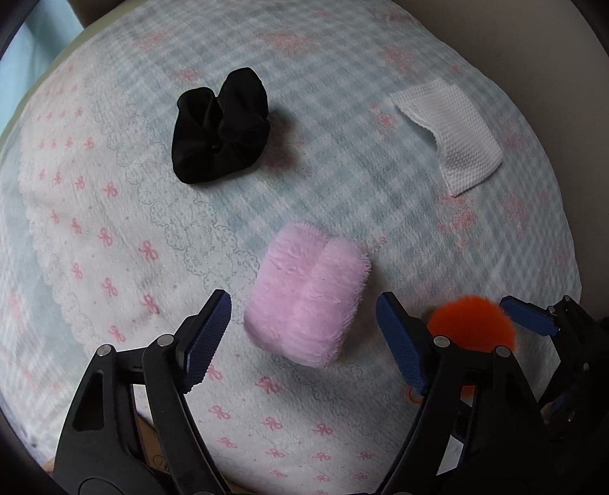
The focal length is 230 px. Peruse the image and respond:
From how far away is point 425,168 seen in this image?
0.17 metres

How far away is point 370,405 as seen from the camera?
0.14m

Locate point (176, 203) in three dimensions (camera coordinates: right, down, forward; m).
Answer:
(-0.090, -0.023, 0.145)

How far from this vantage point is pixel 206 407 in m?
0.13

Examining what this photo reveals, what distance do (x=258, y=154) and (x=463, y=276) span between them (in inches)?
7.14

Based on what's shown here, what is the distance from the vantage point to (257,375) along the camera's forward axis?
0.14 meters

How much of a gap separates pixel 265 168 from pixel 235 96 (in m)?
0.06

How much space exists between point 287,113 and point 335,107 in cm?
3.9

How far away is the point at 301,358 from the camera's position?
10.5 centimetres

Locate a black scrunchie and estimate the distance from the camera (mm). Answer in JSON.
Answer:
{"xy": [220, 129], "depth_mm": 122}

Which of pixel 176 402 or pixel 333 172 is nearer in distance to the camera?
pixel 176 402

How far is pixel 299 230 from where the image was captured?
131mm

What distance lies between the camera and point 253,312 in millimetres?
112

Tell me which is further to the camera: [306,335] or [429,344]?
[306,335]

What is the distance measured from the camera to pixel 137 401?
119 millimetres

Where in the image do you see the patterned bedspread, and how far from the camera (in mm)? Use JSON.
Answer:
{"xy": [113, 228], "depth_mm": 137}

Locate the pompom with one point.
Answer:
[472, 324]

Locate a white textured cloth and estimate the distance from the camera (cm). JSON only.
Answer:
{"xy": [449, 133], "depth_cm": 16.7}

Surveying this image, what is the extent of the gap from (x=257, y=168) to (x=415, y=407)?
0.23 m

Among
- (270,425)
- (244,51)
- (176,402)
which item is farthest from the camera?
(244,51)

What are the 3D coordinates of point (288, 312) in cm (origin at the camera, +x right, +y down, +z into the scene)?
(-0.8, 3.7, 11.0)
